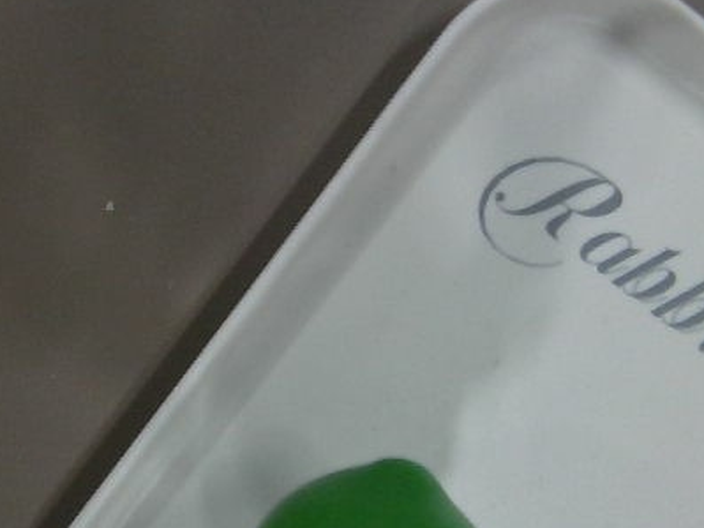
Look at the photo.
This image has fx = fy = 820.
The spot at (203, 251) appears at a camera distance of 0.19 m.
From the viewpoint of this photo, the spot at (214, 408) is 0.19 m away.
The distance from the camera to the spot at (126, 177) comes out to 0.18 m.
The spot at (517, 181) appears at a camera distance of 0.19 m.
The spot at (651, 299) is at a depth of 0.19 m.
